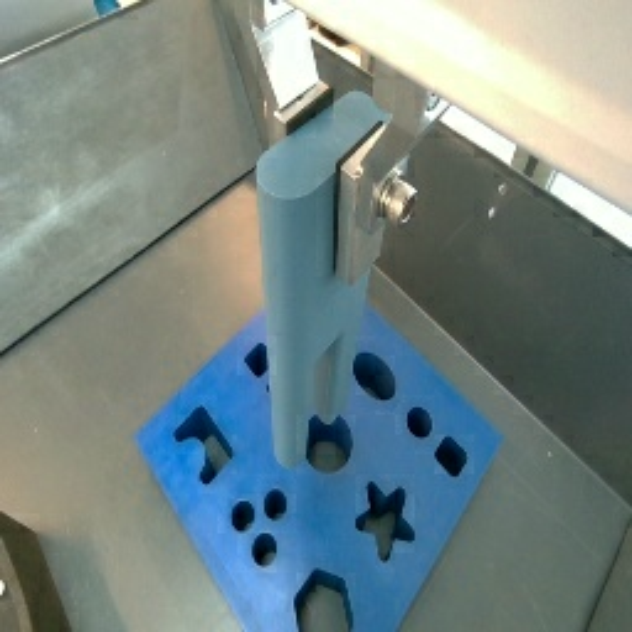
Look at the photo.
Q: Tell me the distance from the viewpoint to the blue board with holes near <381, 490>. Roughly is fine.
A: 316 mm
